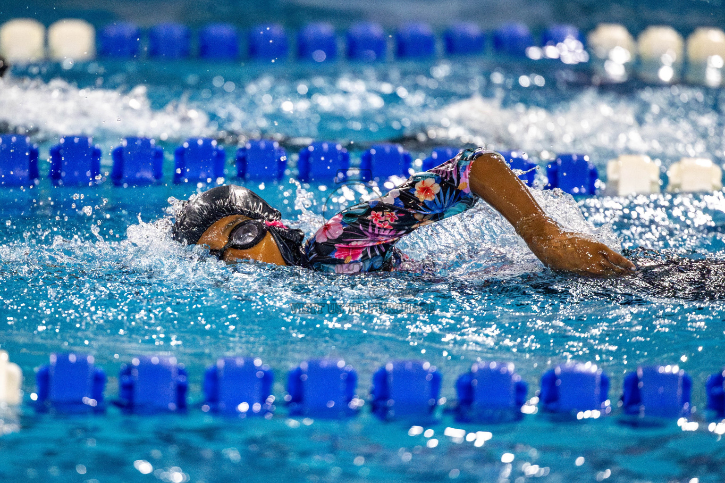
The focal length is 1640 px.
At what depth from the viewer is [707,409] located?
470cm

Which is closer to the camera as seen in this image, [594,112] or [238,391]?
[238,391]

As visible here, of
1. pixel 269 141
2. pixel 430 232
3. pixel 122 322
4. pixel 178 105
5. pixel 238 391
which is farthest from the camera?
pixel 178 105

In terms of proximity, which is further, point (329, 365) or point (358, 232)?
point (358, 232)

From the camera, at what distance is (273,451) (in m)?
4.16

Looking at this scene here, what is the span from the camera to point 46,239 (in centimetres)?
729

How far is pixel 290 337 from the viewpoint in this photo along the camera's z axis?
5.36m

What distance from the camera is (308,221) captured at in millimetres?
7363

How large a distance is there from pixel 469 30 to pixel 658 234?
810cm

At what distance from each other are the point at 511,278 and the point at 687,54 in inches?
402

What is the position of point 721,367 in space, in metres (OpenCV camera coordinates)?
(1.12, 0.39, 5.12)

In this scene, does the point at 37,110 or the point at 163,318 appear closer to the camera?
the point at 163,318

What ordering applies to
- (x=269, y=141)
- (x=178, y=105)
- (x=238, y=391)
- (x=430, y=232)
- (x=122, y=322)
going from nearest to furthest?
(x=238, y=391), (x=122, y=322), (x=430, y=232), (x=269, y=141), (x=178, y=105)

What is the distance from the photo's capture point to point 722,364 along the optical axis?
5.15 meters

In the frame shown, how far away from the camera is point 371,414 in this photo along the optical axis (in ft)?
15.0

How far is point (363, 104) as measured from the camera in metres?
12.6

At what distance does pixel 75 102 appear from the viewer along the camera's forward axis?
11281 mm

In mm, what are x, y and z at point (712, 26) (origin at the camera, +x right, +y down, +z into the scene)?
(3564, -2191, 16672)

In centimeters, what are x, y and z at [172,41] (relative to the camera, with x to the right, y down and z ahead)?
(-169, -178, 1460)

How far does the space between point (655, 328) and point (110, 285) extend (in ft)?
6.52

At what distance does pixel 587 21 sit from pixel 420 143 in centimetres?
701

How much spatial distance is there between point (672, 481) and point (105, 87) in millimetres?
9118

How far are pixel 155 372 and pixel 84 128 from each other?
6202mm
